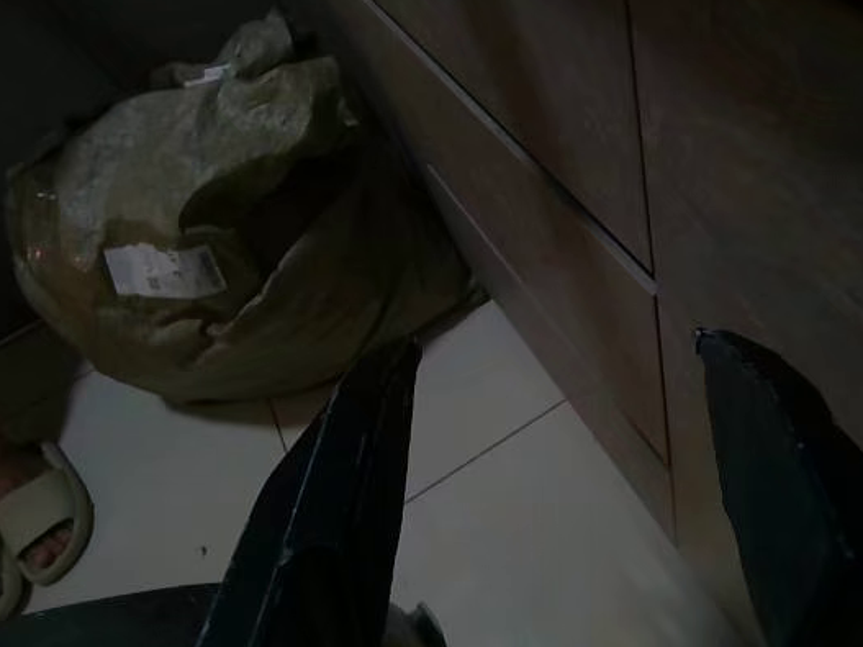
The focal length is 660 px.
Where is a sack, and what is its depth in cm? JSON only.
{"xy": [213, 236], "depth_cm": 76.1}
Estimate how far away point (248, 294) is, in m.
0.812
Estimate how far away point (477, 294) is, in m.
1.051
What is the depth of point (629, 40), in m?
0.215
